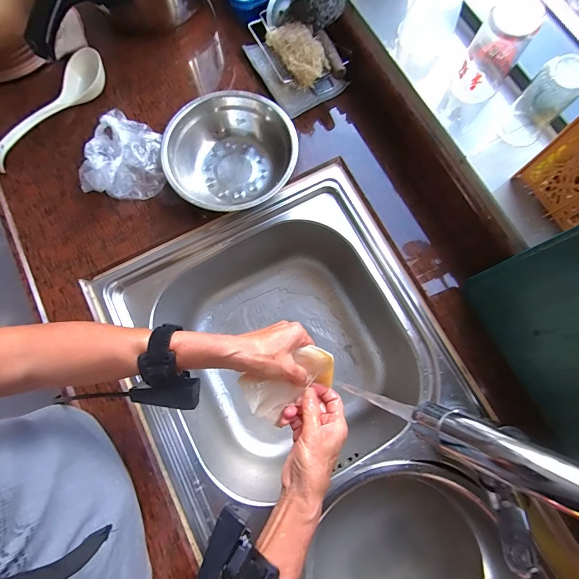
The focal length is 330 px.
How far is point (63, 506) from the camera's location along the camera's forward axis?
0.935 feet

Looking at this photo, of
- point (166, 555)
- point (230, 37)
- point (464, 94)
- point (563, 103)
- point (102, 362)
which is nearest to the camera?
point (102, 362)

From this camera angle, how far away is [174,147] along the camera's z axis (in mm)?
469

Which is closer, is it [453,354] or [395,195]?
[453,354]

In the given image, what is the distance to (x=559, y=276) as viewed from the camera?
33.3cm

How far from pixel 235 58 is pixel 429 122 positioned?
1.164ft

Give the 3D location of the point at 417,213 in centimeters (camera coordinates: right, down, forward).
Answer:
(19.3, -11.5, 49.1)

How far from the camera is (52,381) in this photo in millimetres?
302

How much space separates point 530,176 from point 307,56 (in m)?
0.339

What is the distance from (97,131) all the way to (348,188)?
0.383 m

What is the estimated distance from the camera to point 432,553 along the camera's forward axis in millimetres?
481

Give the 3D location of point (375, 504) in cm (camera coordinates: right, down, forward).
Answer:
(13.3, 33.2, 50.3)

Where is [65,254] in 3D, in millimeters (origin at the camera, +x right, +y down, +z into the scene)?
(-329, -52, 479)

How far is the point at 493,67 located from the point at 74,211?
0.605 m

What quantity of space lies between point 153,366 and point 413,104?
1.505 ft

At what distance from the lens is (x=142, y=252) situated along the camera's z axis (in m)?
0.480

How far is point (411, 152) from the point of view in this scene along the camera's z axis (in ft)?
1.543

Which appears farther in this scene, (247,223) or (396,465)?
(247,223)

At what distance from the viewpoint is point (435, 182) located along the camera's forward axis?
457 mm

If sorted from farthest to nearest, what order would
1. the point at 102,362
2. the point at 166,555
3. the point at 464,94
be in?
the point at 464,94, the point at 166,555, the point at 102,362

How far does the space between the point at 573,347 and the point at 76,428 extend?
570 millimetres

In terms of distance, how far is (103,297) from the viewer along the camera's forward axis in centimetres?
46.7

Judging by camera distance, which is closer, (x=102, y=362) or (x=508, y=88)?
(x=102, y=362)
